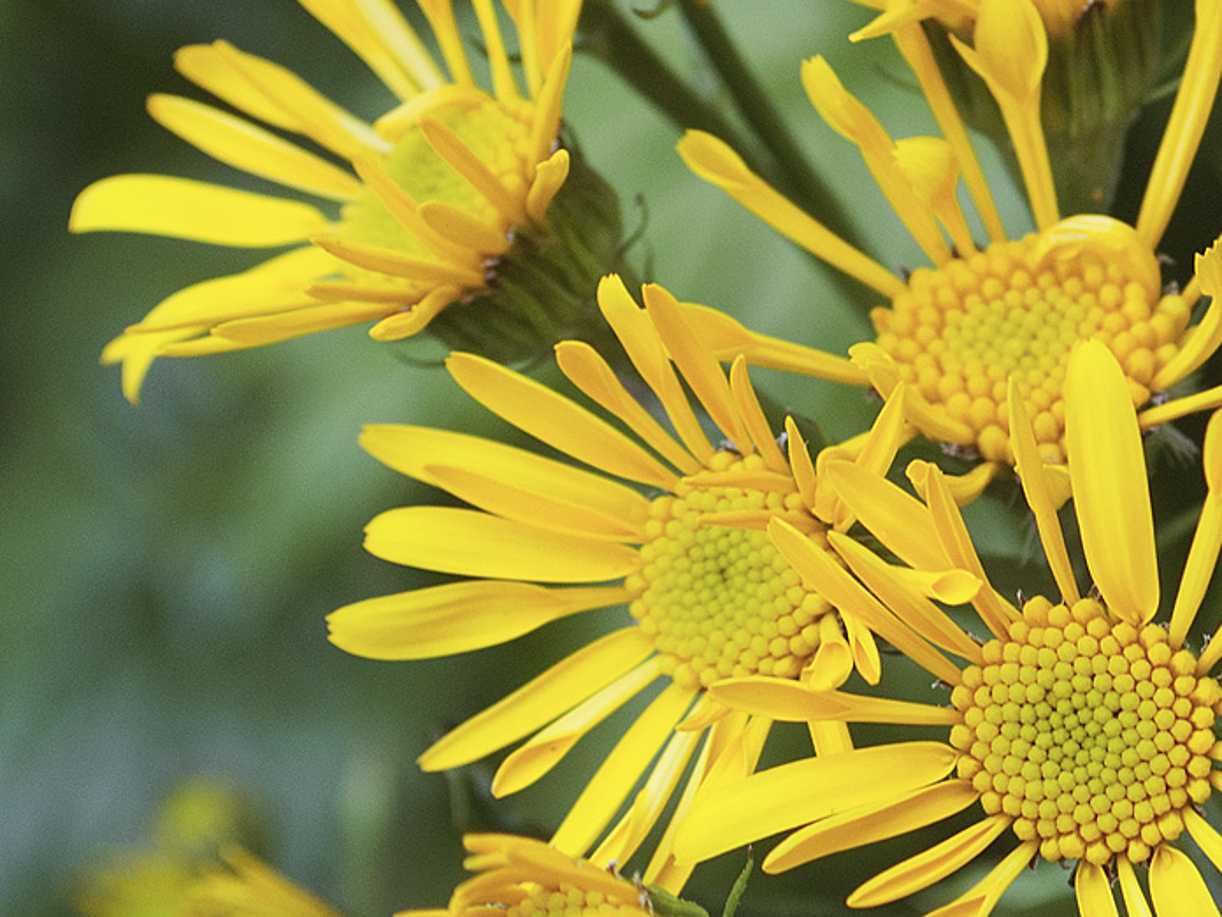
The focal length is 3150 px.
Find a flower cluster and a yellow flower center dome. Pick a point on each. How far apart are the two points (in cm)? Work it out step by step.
Flower cluster: at (987, 364), depth ≈ 14.3 cm
Yellow flower center dome: at (1024, 331), depth ≈ 14.5 cm
Gap across the image ≈ 0.2 cm
Depth gap = 14.5 - 14.3 = 0.2 cm
Distance = √(gap across the image² + depth gap²) = √(0.2² + 0.2²) = 0.3 cm
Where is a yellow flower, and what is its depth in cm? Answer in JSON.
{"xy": [1098, 740], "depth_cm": 13.5}
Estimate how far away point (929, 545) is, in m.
0.132
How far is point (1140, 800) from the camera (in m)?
0.136
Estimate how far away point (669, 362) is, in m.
0.139
